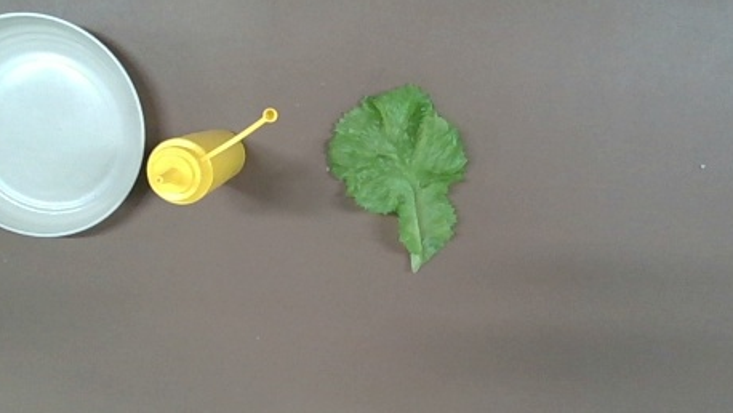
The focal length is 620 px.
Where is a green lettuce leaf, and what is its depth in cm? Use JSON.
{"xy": [396, 152], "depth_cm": 56.5}
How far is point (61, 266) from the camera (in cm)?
60.3
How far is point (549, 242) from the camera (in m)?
0.59
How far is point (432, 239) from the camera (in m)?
0.58
